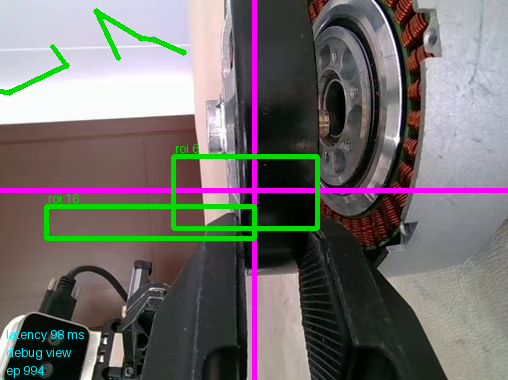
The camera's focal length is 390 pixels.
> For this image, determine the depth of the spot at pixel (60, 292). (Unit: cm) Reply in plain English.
It's 24.5 centimetres away.
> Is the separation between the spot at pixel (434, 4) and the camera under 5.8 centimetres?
No.
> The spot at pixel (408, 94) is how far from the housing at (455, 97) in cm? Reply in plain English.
That's roughly 0.9 centimetres.
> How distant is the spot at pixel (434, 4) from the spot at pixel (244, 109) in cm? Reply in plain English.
I'd say 4.2 centimetres.
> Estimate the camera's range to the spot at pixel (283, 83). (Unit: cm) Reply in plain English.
It's about 7.4 centimetres away.
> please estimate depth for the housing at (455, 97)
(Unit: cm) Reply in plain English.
Around 7.8 centimetres.
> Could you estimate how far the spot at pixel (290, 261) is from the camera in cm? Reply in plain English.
8.6 centimetres.
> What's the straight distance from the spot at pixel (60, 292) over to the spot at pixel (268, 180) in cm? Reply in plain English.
roughly 22.2 centimetres
